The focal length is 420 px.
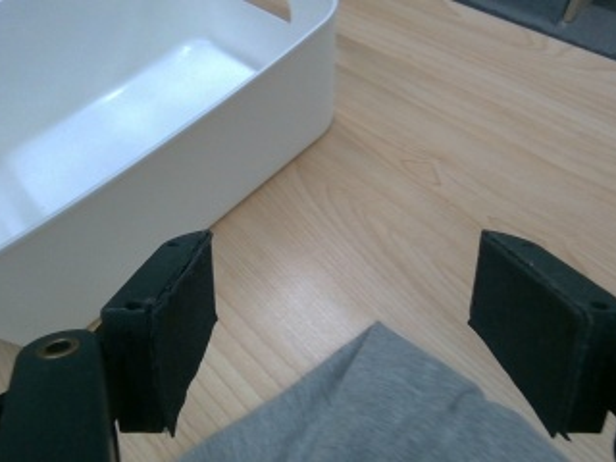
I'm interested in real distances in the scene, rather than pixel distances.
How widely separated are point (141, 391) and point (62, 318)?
184 millimetres

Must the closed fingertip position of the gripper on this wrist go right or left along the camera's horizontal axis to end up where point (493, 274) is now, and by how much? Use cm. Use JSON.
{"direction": "right", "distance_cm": 3.2}

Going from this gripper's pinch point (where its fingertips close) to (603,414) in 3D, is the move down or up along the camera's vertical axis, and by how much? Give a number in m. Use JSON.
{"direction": "down", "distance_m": 0.023}

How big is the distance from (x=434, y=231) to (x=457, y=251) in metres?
0.018

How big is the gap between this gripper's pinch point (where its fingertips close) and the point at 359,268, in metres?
0.140

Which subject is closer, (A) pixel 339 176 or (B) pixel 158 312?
(B) pixel 158 312

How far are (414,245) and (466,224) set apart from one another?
0.119ft

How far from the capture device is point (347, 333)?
230 mm

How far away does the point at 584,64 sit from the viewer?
327mm

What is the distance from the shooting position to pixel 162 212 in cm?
22.4

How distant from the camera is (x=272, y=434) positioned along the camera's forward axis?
0.196 metres

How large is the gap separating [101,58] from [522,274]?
1.224 feet

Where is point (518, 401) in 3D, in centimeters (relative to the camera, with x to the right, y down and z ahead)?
(10.3, 8.4, 20.3)

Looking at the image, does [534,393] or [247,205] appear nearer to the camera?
[534,393]

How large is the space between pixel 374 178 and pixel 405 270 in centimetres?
7.2

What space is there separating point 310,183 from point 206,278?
0.662 ft

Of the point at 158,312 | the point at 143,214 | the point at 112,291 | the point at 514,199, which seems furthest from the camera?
the point at 514,199

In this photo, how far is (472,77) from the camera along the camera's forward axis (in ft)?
1.084

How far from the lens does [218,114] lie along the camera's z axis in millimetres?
207

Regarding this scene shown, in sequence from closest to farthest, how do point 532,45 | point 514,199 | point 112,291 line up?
point 112,291
point 514,199
point 532,45

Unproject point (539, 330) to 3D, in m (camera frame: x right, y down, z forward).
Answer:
(0.043, 0.018, 0.077)

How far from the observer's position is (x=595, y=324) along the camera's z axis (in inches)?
2.58

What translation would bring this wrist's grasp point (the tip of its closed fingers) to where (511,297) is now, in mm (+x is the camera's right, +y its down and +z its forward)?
(33, 5, -26)

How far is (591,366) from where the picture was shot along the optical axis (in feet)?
0.222

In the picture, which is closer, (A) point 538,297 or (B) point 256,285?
(A) point 538,297

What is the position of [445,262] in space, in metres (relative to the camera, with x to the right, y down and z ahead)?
(0.081, 0.019, 0.247)

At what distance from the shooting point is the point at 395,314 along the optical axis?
0.764ft
